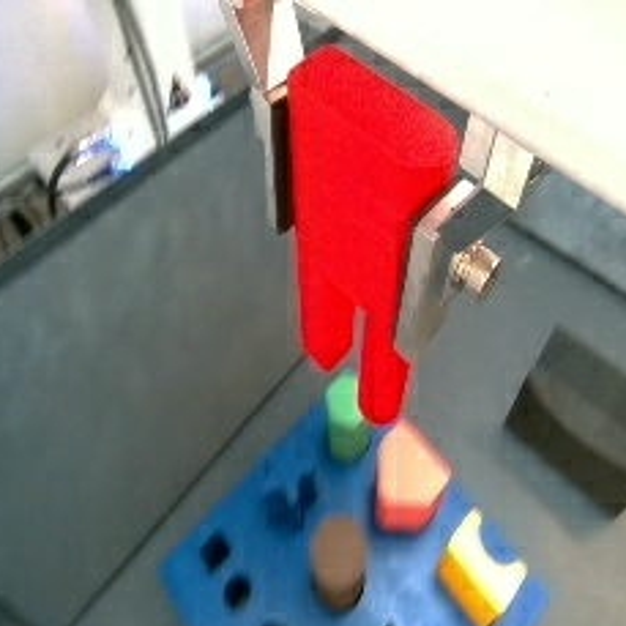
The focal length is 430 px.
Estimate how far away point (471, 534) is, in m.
0.310
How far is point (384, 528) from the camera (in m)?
0.360
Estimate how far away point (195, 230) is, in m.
0.434
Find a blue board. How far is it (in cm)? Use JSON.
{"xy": [244, 572], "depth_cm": 35.2}
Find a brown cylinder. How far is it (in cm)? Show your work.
Location: (340, 545)
Edges: (313, 564), (364, 564)
Size in pixels = 364 - 313 = 51 px
Actual size ~ 3.7 cm
Distance = focal length * actual size / size in pixels = 430 * 3.7 / 51 = 31.2 cm
